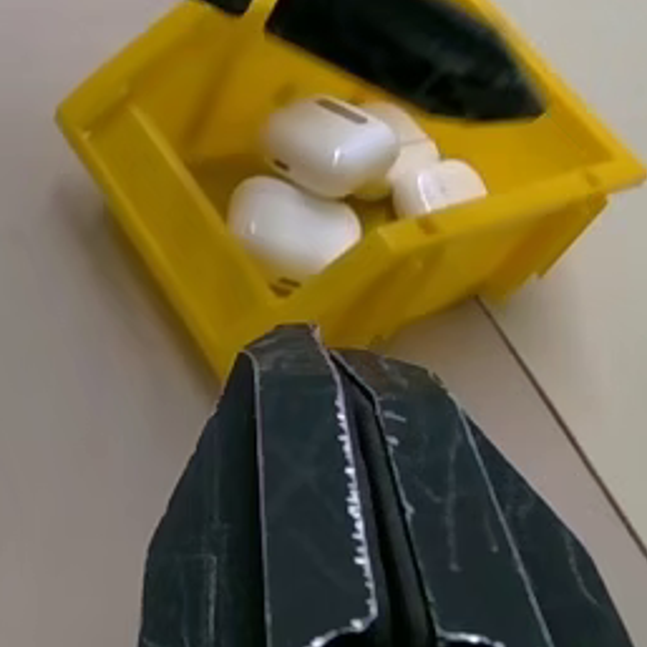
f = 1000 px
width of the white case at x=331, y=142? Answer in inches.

Something like 1.9 in.

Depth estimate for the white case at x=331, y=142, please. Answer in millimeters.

The white case at x=331, y=142 sits about 378 mm away.

